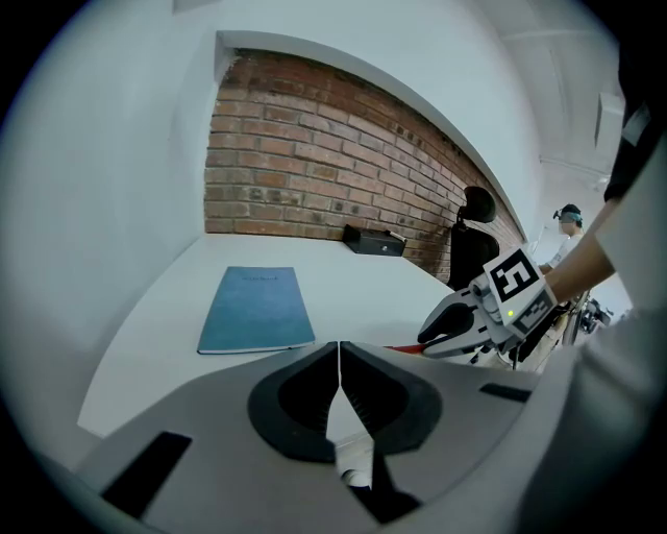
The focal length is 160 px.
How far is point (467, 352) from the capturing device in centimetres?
16.3

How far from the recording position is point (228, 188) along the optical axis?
1.476 ft

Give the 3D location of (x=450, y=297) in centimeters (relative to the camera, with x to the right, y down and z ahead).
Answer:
(18.9, 5.1, 22.5)

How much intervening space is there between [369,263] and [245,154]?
0.566m

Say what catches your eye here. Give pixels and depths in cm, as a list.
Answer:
- notebook (254, 309): 22.4 cm

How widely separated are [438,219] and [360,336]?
0.986 meters

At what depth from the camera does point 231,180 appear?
1.455ft

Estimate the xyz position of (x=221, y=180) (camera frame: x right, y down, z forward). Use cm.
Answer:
(-39.1, -29.3, 42.9)

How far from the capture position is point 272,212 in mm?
545

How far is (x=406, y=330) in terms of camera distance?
26.5 centimetres

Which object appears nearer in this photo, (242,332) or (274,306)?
(242,332)

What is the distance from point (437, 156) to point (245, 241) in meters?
1.029

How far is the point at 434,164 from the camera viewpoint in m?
0.695

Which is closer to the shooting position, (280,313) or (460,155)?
(280,313)

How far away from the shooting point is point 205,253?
0.349 metres

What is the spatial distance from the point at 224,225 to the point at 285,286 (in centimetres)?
41.5

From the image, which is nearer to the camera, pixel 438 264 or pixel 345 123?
pixel 345 123

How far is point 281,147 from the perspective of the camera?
45.4 centimetres
